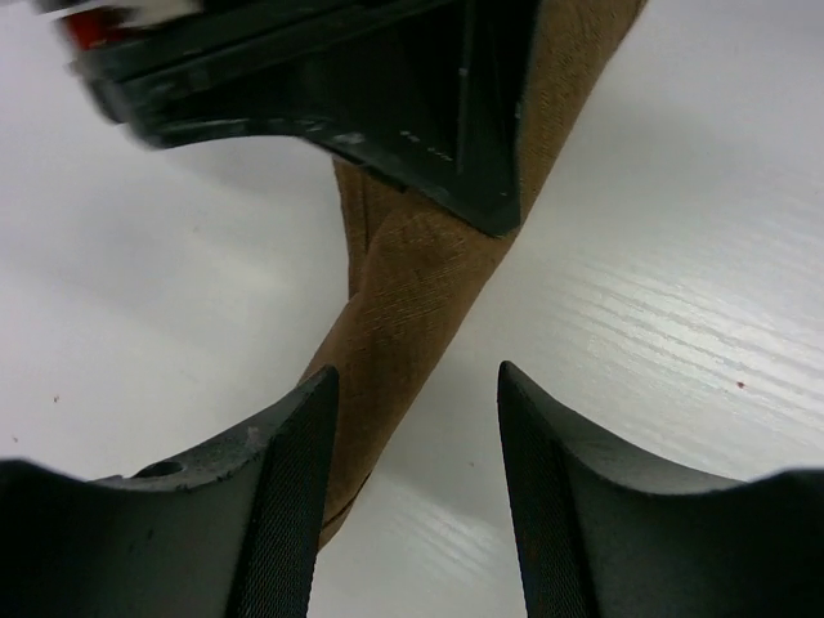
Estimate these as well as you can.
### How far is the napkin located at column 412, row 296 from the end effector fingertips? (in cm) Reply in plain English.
Measured at the fingertips, my distance to the napkin located at column 412, row 296 is 3.0 cm.

